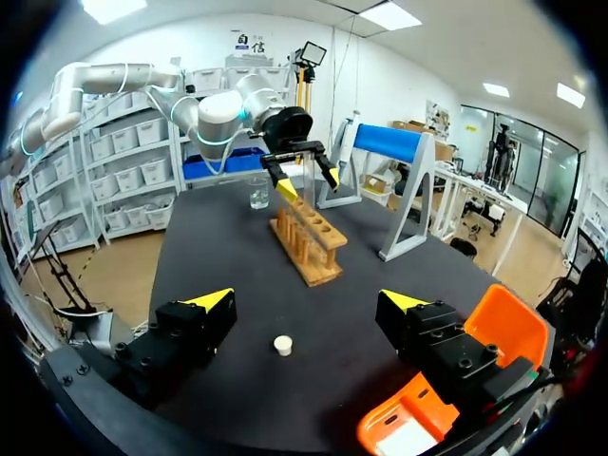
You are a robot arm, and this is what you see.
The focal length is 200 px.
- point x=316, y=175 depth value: 0.9 meters.
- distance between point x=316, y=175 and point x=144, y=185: 1.9 meters.
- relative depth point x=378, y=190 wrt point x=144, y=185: 0.8 meters.
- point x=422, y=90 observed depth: 3.0 meters.
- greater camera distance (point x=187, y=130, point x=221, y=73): Point x=221, y=73.
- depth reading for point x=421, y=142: 0.3 meters.
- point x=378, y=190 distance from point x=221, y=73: 2.2 meters.
